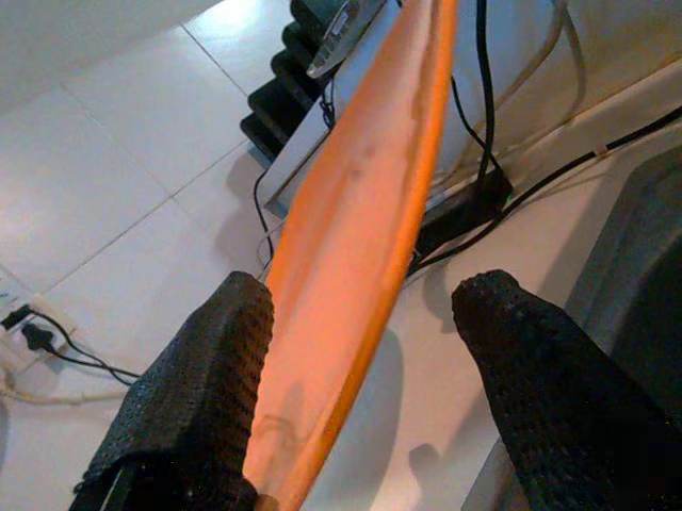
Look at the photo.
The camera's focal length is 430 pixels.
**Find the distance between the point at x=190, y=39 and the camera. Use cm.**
Maybe 89.5 cm.

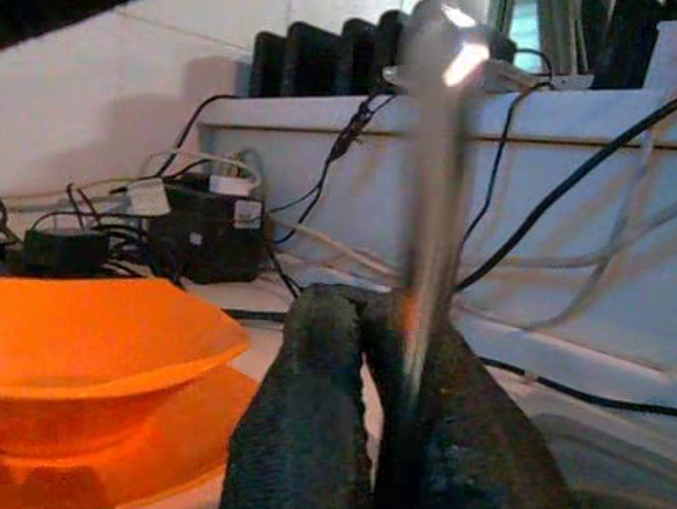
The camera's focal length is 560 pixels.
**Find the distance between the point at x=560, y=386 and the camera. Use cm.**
Maybe 41.8 cm.

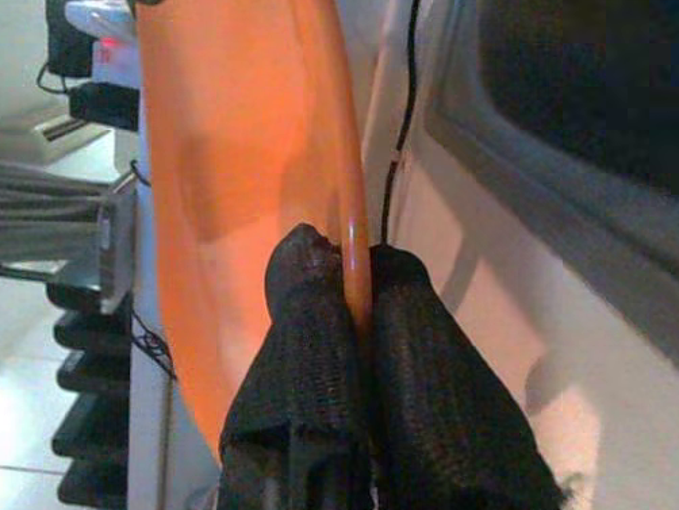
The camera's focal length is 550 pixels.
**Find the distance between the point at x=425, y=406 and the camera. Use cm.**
Maybe 6.2 cm.

